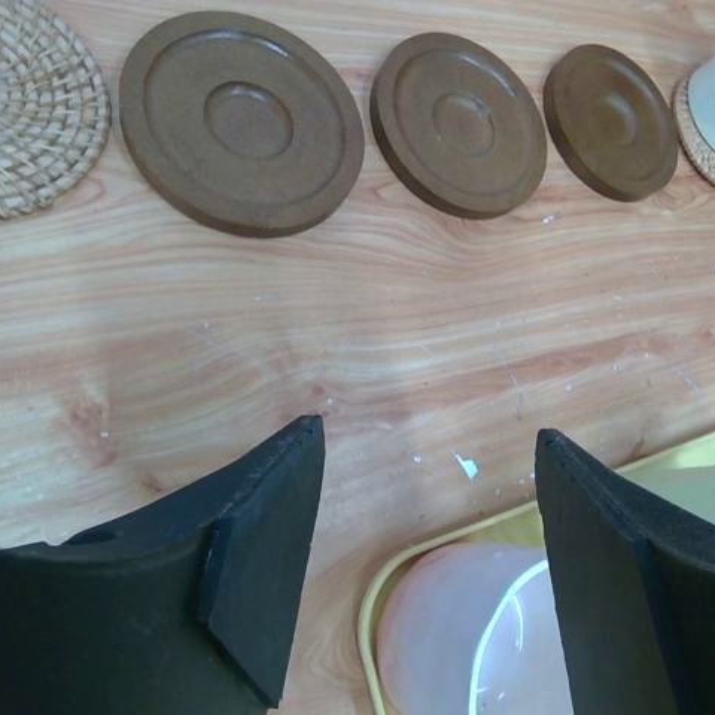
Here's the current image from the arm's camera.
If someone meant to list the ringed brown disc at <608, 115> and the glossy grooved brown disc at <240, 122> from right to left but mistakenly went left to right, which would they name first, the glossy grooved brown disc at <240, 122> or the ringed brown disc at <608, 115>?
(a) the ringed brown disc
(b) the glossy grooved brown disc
(b) the glossy grooved brown disc
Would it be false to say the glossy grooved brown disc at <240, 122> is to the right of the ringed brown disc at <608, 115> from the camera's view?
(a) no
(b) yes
(b) yes
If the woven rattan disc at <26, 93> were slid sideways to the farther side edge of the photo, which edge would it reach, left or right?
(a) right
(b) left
(a) right
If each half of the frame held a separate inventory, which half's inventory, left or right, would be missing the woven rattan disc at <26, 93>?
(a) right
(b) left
(a) right
